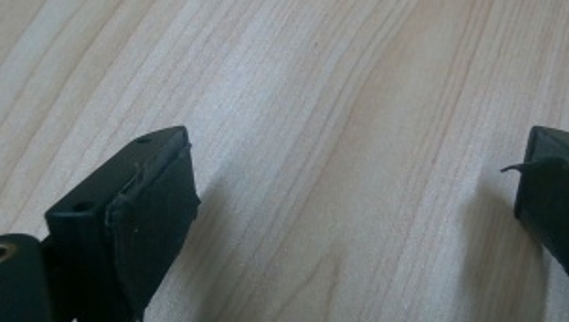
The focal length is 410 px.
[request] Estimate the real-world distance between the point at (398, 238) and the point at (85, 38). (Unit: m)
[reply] ~0.109 meters
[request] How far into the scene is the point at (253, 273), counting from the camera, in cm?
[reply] ~9.6 centimeters
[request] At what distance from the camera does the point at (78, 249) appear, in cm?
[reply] ~6.4 centimeters
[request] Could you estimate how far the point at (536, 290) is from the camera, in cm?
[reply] ~8.8 centimeters
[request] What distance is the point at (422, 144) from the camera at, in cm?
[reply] ~10.6 centimeters
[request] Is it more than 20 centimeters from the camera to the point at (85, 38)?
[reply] no
